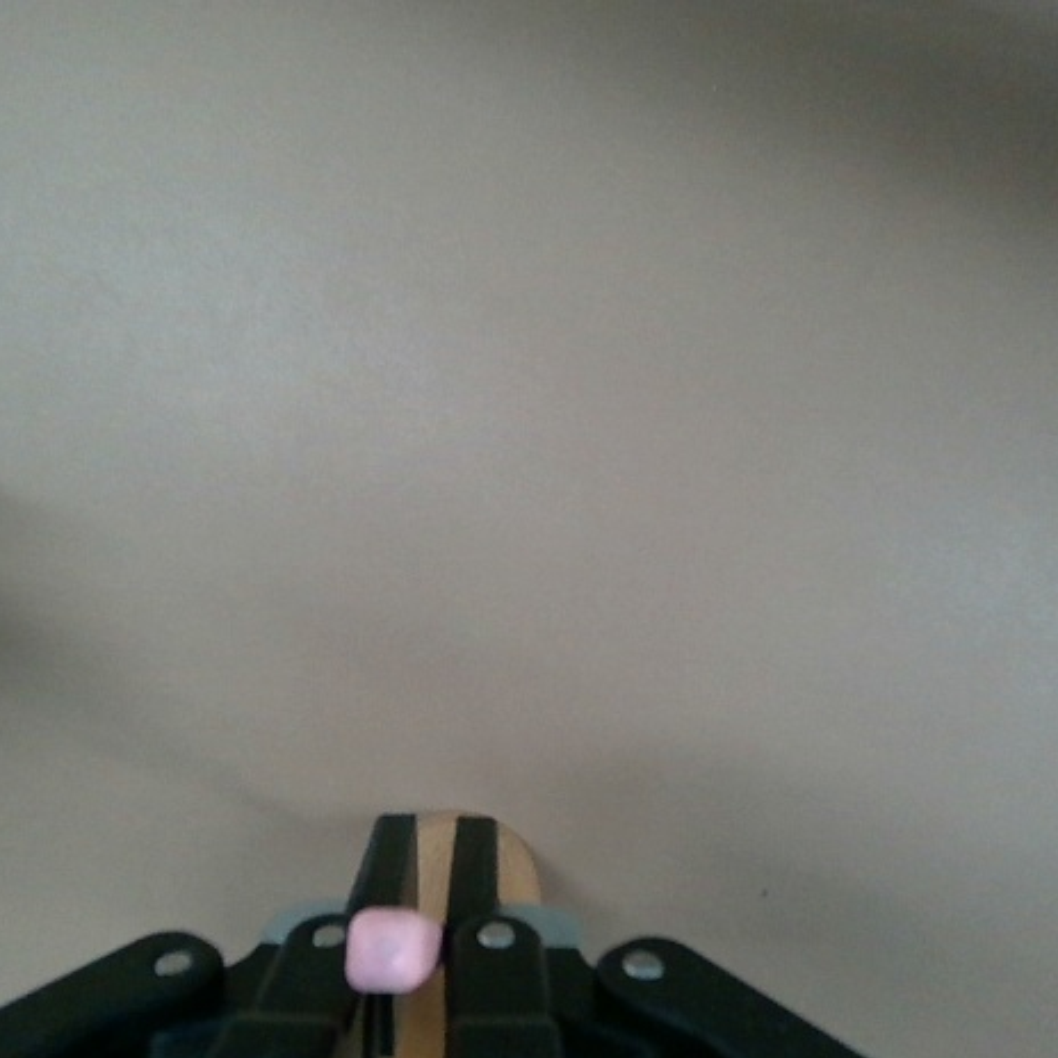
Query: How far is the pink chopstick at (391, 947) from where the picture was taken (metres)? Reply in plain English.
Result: In camera coordinates, the pink chopstick at (391, 947) has a depth of 0.112 metres.
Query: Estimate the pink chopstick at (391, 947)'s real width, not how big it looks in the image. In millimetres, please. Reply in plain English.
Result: The span of the pink chopstick at (391, 947) from edge to edge is 13 millimetres.
